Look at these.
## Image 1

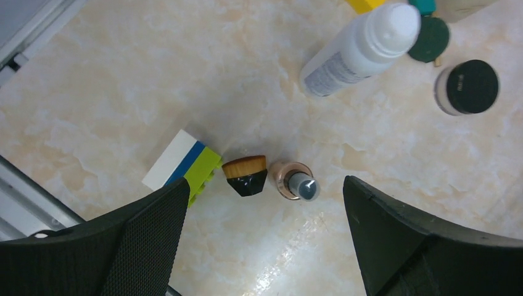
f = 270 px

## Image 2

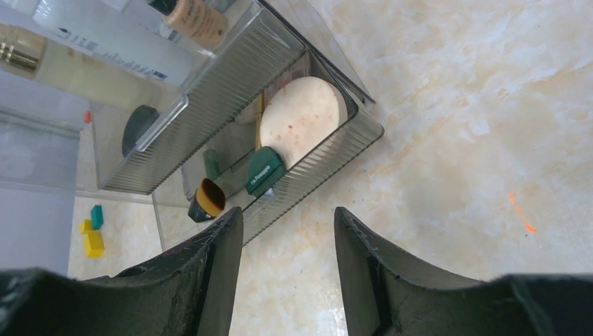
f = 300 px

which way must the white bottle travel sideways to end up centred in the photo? right
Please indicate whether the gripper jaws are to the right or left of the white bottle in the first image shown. left
